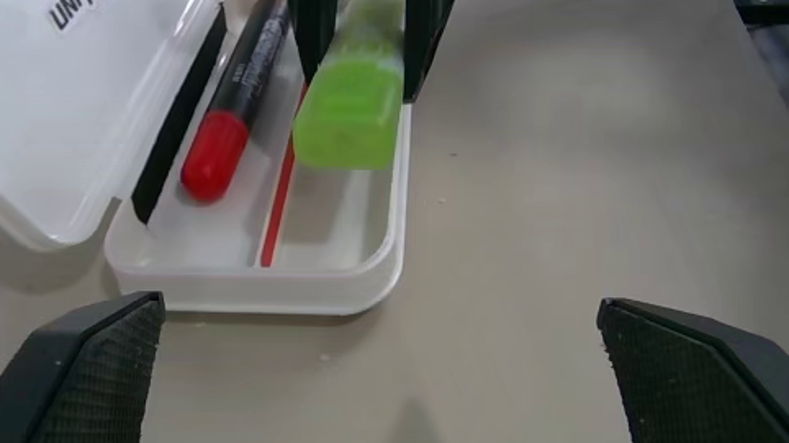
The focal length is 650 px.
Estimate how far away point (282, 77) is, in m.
0.244
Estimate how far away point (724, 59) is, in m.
0.231
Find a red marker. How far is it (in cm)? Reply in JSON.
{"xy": [238, 100], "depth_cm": 21.1}
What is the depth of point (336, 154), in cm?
17.0
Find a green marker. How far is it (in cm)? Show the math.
Location: (354, 97)
Endpoints: (312, 79), (404, 87)
Apparent span = sqrt((404 - 312)^2 + (87 - 79)^2) = 92 px
True span: about 2.5 cm
Depth = focal length * true span / apparent span = 650 * 2.5 / 92 = 17.7 cm
